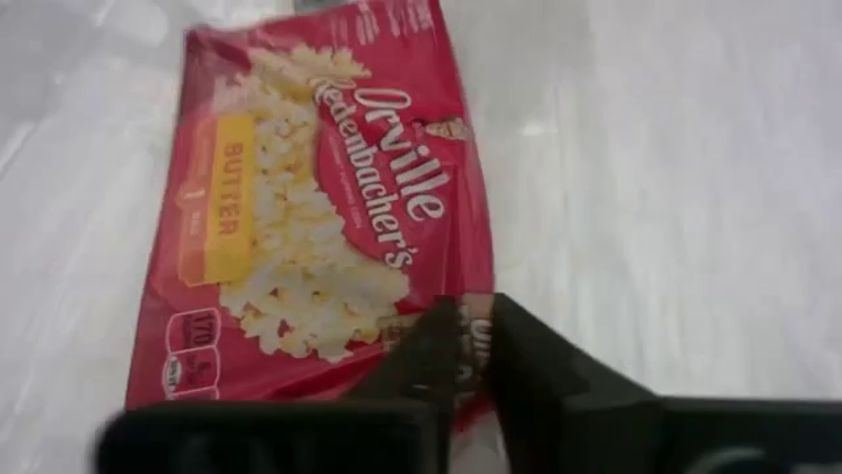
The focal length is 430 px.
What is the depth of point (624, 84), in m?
0.142
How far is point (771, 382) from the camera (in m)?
0.095
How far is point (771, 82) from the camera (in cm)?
13.5
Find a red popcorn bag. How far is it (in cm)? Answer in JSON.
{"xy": [322, 228], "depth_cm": 11.8}
